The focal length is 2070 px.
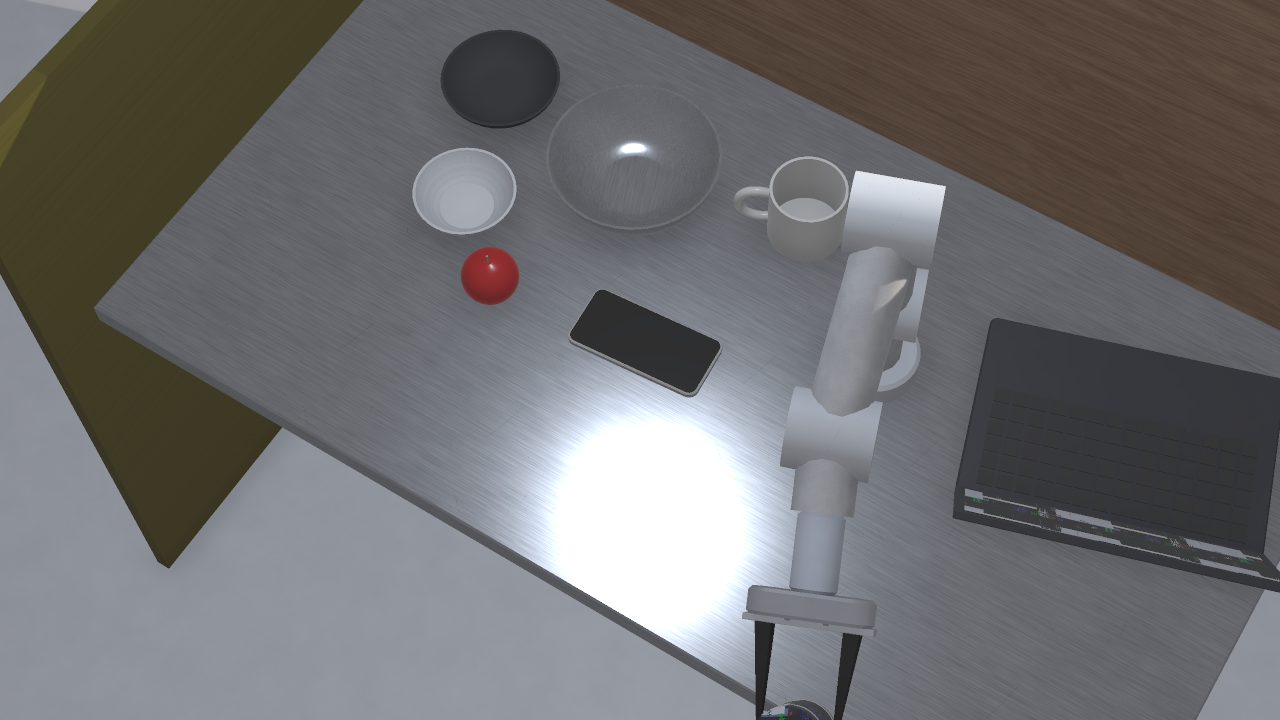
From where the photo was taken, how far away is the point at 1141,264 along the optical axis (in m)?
2.17

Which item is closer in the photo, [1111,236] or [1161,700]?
[1161,700]

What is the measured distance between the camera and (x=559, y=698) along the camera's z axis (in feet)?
9.17

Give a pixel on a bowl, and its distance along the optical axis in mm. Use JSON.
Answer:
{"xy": [500, 78], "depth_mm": 2302}

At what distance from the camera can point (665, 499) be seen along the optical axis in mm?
2050

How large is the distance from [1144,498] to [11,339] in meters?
1.79

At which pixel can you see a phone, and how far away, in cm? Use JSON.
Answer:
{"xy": [645, 342], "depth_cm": 212.8}

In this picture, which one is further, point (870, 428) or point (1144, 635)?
point (1144, 635)

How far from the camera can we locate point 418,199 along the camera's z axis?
2.20m

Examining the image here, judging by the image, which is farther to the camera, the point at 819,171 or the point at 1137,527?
the point at 819,171

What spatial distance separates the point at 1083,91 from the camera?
2.54 metres

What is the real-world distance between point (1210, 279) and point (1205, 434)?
2.230 ft

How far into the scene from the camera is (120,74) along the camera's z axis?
7.275ft

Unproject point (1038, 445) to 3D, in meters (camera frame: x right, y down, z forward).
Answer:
(0.396, 0.085, 2.058)

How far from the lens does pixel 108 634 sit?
2.85 m

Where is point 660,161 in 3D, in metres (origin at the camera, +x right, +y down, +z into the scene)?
(0.022, -0.215, 2.243)

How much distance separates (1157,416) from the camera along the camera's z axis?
207.1cm

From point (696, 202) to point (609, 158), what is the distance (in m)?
0.12

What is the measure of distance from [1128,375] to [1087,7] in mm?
536
